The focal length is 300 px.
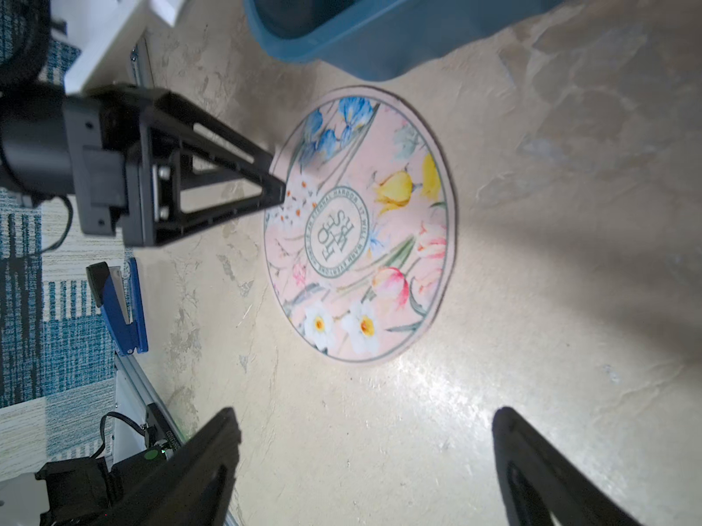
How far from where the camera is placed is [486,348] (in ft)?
0.495

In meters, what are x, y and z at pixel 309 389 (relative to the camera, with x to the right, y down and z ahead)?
(-0.034, 0.097, 0.246)

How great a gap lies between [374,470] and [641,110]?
0.761 ft

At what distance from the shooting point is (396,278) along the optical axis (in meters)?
0.185

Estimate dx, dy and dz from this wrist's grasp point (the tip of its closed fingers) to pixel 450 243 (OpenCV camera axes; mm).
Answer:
(50, -60, 66)

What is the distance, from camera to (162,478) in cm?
7.0

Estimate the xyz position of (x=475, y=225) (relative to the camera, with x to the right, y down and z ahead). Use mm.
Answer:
(66, -18, 152)

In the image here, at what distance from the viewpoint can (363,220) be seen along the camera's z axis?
0.200 m

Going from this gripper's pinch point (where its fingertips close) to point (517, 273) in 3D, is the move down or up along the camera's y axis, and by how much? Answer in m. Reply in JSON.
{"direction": "up", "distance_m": 0.045}

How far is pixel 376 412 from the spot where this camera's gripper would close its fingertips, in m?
0.115

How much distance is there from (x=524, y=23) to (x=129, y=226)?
0.224m

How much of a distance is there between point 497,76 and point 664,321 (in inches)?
4.80

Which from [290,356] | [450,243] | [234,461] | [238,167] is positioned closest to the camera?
[234,461]

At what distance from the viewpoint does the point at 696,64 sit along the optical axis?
3.87 inches

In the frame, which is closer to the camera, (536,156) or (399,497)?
(536,156)

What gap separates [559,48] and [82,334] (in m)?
0.811

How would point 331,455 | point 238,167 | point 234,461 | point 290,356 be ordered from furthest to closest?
1. point 290,356
2. point 331,455
3. point 238,167
4. point 234,461

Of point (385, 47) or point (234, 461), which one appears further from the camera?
point (385, 47)

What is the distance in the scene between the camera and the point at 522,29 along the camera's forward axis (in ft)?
0.436

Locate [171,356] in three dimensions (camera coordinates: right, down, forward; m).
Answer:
(-0.260, 0.126, 0.444)

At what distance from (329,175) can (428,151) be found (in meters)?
0.079

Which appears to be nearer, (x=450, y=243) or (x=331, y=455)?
(x=450, y=243)

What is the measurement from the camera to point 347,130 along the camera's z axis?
0.206 metres

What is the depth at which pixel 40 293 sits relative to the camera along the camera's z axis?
544 millimetres

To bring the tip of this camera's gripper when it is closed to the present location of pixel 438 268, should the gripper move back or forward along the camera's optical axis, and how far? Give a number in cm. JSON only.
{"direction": "forward", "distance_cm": 7.1}

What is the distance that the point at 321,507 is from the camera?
24.3 cm

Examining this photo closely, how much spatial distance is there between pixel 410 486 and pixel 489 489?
0.052m
